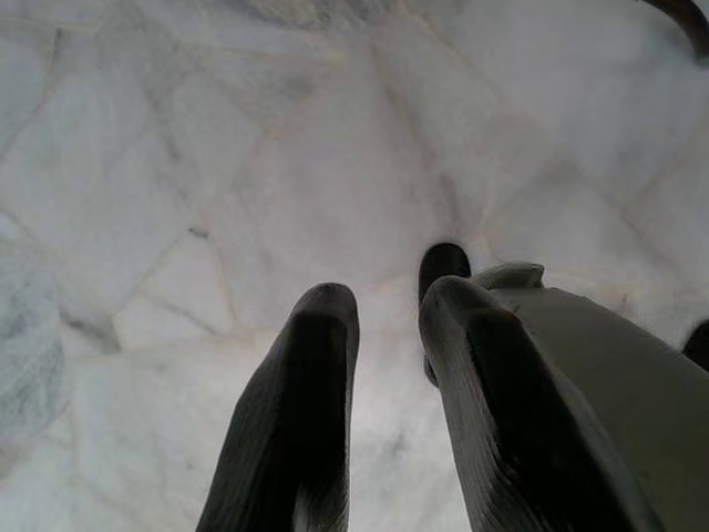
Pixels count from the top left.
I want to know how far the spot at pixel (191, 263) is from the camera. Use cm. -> ~69.3 centimeters
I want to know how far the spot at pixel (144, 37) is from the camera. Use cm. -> ~68.2 centimeters
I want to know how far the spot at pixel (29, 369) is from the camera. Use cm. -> ~75.1 centimeters
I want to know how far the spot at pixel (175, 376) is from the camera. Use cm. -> ~70.9 centimeters
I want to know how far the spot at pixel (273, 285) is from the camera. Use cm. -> ~67.7 centimeters
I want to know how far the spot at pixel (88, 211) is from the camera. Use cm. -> ~71.5 centimeters
